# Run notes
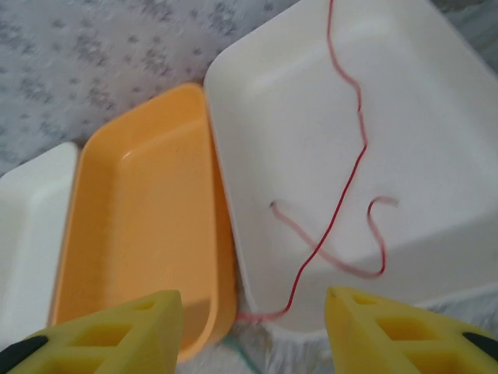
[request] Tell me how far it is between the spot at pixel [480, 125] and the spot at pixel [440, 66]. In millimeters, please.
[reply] ~77 millimetres.
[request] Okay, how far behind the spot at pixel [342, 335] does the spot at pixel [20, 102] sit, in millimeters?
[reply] ~376 millimetres.
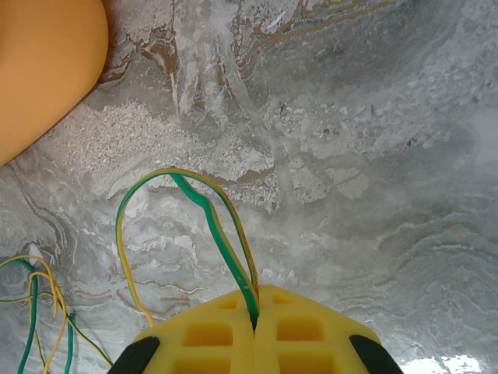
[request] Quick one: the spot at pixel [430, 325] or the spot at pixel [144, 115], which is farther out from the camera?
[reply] The spot at pixel [144, 115].
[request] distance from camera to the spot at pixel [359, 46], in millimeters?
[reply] ~114 millimetres.
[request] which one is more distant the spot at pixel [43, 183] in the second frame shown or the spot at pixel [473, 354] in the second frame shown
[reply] The spot at pixel [43, 183] in the second frame shown.
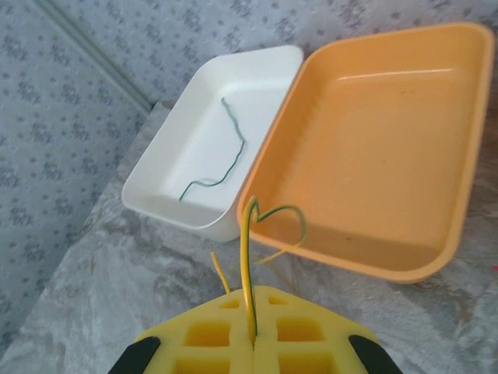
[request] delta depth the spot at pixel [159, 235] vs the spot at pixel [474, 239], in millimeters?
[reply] ~233 millimetres.
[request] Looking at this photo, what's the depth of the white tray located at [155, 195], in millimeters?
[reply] ~587 millimetres.
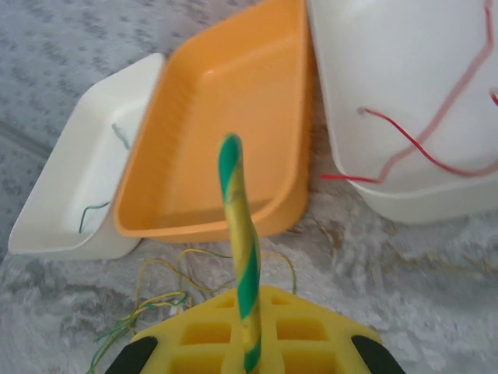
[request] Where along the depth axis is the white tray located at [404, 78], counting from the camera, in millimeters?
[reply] ~330 millimetres.
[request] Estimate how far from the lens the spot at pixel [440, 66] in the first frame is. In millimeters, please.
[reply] ~311 millimetres.
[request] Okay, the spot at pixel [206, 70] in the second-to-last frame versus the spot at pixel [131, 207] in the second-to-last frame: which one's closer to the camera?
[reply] The spot at pixel [131, 207] in the second-to-last frame.
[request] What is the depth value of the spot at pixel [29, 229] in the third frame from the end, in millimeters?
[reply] ~248 millimetres.
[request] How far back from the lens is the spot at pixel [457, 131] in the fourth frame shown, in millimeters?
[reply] ~274 millimetres.
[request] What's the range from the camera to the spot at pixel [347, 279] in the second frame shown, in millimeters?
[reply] ~120 millimetres.
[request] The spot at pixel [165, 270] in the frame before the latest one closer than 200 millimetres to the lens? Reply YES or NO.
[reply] NO.
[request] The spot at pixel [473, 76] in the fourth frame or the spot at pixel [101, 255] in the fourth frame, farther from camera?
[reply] The spot at pixel [101, 255] in the fourth frame.
